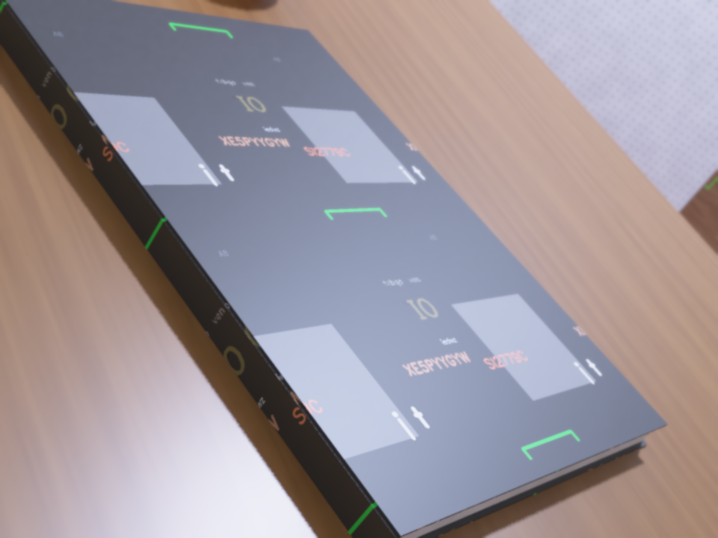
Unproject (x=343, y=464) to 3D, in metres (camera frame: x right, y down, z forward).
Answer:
(-0.004, 0.052, 0.292)

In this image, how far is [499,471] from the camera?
12.84 inches

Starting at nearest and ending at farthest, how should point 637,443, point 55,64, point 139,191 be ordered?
point 139,191
point 55,64
point 637,443

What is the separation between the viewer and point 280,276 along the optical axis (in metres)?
0.34

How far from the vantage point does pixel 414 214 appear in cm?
42.4

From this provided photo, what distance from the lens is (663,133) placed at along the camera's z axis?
3257 millimetres

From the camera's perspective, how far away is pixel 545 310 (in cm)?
42.3

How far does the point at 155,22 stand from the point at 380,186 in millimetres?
109

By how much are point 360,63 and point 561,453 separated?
263 millimetres

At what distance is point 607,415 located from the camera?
0.39 meters

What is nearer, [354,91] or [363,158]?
[363,158]

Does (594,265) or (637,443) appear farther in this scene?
(594,265)

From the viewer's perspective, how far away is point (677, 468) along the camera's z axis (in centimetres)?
41.4

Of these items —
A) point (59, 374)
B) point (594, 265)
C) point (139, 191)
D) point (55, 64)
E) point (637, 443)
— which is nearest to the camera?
point (59, 374)

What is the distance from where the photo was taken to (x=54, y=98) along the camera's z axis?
1.188ft

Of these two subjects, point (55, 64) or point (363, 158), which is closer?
point (55, 64)

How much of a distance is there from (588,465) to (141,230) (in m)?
0.17

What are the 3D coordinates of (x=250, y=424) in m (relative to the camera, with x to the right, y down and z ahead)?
(-0.030, 0.043, 0.303)

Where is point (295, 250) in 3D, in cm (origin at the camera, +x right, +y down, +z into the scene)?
(-2.1, -0.6, 35.7)

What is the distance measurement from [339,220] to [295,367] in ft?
0.30

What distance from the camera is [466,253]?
0.42 metres

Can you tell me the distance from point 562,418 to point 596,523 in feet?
0.12

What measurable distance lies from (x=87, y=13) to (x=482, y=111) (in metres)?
0.25
